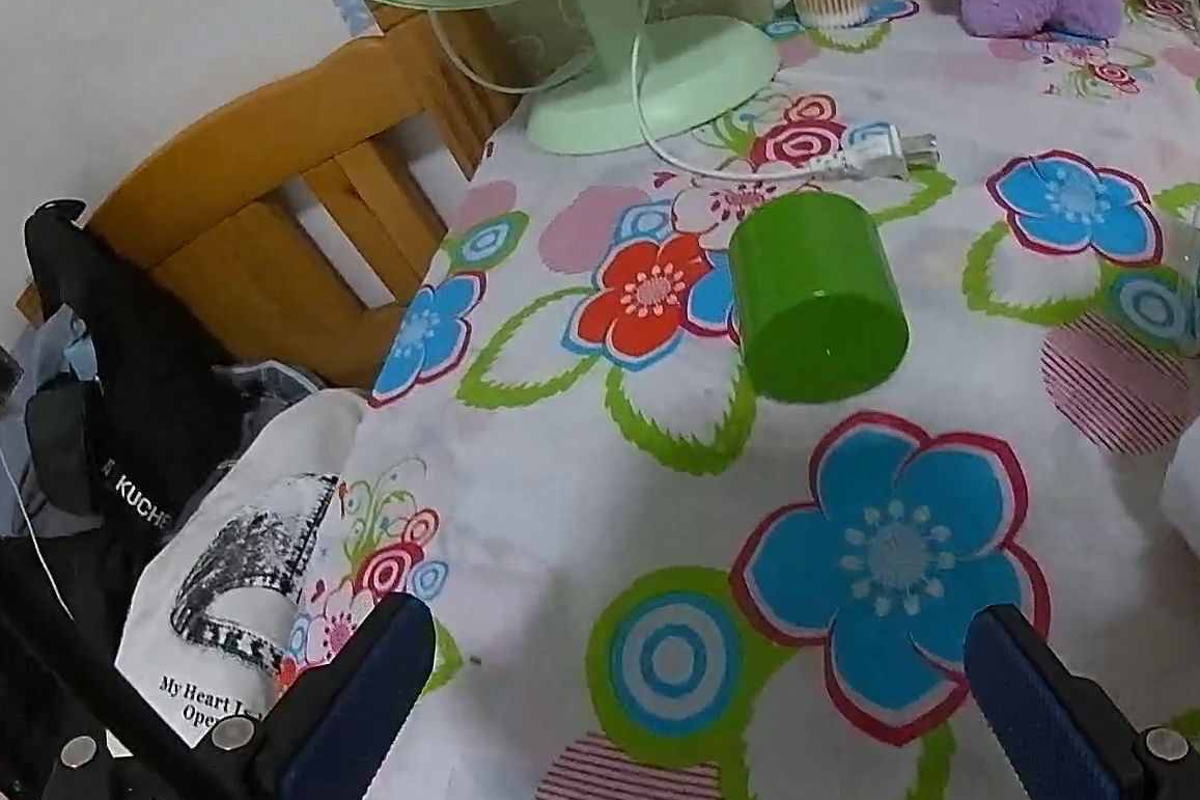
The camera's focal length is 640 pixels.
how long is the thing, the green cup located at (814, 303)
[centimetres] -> 7 cm end to end.
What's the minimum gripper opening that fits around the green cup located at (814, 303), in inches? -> 2 in wide.
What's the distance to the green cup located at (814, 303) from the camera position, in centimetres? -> Its depth is about 17 cm.
